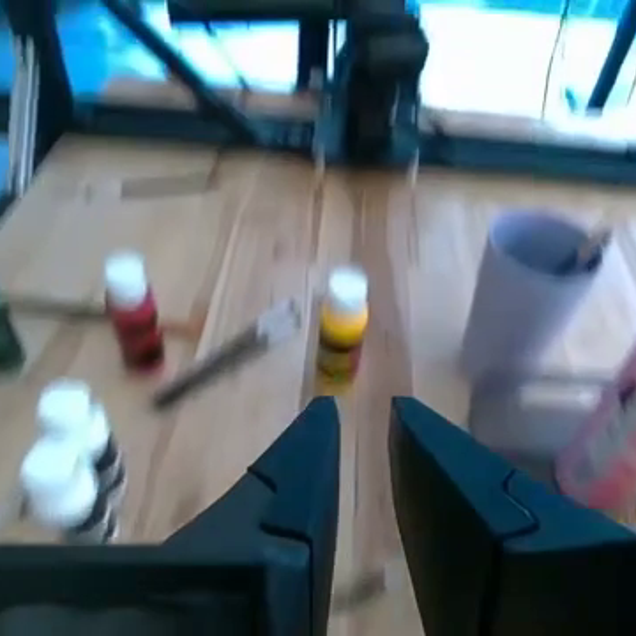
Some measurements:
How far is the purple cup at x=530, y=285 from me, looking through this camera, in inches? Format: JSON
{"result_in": 14.0}
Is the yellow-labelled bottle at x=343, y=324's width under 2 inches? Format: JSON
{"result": true}
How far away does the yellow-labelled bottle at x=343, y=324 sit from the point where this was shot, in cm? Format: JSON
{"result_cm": 38.9}
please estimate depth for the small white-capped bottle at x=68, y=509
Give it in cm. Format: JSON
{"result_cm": 29.4}
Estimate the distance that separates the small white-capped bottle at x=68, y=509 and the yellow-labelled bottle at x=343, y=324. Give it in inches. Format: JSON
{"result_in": 7.8}
